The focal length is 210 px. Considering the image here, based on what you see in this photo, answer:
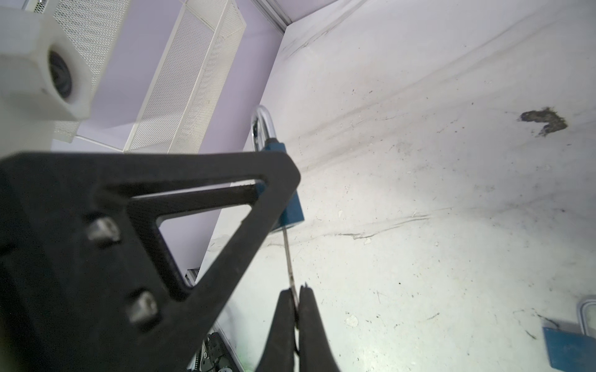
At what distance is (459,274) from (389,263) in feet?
0.217

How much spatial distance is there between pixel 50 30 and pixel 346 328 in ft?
1.094

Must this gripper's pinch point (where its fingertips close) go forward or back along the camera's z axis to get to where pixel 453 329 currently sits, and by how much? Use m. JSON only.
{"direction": "forward", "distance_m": 0.104}

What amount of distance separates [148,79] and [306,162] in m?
0.368

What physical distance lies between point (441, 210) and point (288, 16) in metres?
0.630

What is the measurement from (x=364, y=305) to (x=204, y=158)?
0.872 feet

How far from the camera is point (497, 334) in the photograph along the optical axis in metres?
0.180

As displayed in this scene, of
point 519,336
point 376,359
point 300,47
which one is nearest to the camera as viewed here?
point 519,336

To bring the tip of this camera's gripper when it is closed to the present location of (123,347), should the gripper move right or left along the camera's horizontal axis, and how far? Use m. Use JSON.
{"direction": "left", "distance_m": 0.036}

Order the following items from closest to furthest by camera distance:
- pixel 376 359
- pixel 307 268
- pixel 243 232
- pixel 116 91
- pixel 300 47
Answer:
pixel 243 232
pixel 376 359
pixel 307 268
pixel 116 91
pixel 300 47

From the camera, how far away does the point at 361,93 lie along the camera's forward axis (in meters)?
0.352

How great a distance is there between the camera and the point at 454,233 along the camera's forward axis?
21.8 centimetres

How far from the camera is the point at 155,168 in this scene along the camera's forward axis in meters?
0.062

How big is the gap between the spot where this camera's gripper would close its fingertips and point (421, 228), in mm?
205

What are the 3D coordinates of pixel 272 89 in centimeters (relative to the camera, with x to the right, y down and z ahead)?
(-5.8, -22.4, 55.1)

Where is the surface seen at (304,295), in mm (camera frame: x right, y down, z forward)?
(4, 44, 86)

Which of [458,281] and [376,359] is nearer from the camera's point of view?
[458,281]

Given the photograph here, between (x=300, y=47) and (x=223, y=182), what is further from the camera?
(x=300, y=47)

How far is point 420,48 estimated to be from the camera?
301 mm

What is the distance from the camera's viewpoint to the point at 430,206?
23.9 cm

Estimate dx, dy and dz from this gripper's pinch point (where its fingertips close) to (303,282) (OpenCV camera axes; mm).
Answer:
(15, 98, 229)

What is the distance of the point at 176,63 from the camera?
17.49 inches

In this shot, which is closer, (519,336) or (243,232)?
(243,232)

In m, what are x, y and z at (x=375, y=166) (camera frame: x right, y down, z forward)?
(0.115, -0.018, 0.297)

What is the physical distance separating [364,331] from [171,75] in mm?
546

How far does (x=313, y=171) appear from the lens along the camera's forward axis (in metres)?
0.376

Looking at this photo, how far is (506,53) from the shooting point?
23.1 cm
